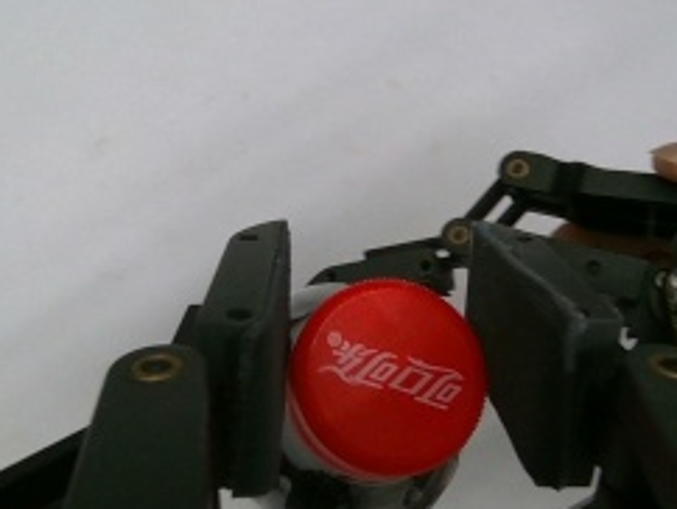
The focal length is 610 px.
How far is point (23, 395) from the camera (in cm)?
25.2
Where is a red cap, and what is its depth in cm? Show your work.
Location: (387, 378)
Edge pixels: (387, 281), (387, 479)
Apparent size = 479 − 281 = 198 px
True size ≈ 3.1 cm
Depth = focal length × true size ÷ apparent size = 610 × 3.1 ÷ 198 = 9.6 cm
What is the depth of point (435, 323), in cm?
9.6
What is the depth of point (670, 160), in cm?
13.9
